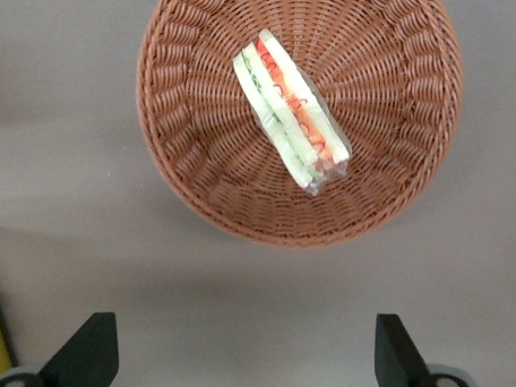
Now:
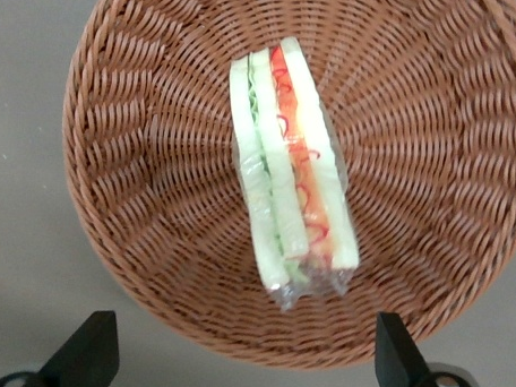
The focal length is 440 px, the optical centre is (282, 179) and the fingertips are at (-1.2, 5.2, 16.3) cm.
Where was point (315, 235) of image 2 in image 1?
[318, 148]
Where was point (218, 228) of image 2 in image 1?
[263, 170]
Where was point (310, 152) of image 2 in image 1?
[300, 100]
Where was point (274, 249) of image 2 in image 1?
[298, 164]
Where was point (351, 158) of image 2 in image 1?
[333, 92]
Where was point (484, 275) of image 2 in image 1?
[444, 138]
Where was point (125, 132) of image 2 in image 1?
[181, 129]
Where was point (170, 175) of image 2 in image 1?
[219, 147]
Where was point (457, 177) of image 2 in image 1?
[409, 78]
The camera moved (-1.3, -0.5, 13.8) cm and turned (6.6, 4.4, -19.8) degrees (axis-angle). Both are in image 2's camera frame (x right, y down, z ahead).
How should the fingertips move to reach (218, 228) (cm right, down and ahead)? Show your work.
In image 1: (263, 170)
Lens distortion: small
Corrected for the turn = (263, 170) rotated by (-6.6, -4.4, 19.8) degrees = (225, 208)
Disparity in y = 208 - 228 = -20 px
Pixels from centre = 208 - 179 = 29 px
Depth = (focal length * move down - pixels from centre * move ahead) / disparity = (440 * (-0.5) - 29 * 13.8) / (-20) = (-220 - 400.2) / (-20) = -620.2 / (-20) = 31.0 cm
Right of the camera = (x - centre x) * depth / focal length = (218 - 282) * 31.0 / 440 = -4.5 cm
Down from the camera = (y - centre y) * depth / focal length = (228 - 179) * 31.0 / 440 = 3.5 cm
Offset = (right, down, depth) - fingertips = (-4.5, 3.5, 31.0) - (-1.2, 5.2, 16.3) = (-3.3, -1.7, 14.7) cm
Between the fingers? no
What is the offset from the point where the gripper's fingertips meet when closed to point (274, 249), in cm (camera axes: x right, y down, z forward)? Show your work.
In image 1: (298, 164)
Lens distortion: small
Corrected for the turn = (298, 164) rotated by (-6.6, -4.4, 19.8) degrees = (260, 214)
Disparity in y = 214 - 249 = -35 px
Pixels from centre = 214 - 179 = 35 px
Depth = (focal length * move down - pixels from centre * move ahead) / disparity = (440 * (-0.5) - 35 * 13.8) / (-35) = (-220 - 483) / (-35) = -703 / (-35) = 20.1 cm
Right of the camera = (x - centre x) * depth / focal length = (274 - 282) * 20.1 / 440 = -0.4 cm
Down from the camera = (y - centre y) * depth / focal length = (249 - 179) * 20.1 / 440 = 3.2 cm
Offset = (right, down, depth) - fingertips = (-0.4, 3.2, 20.1) - (-1.2, 5.2, 16.3) = (0.8, -2.0, 3.8) cm
Between the fingers? no
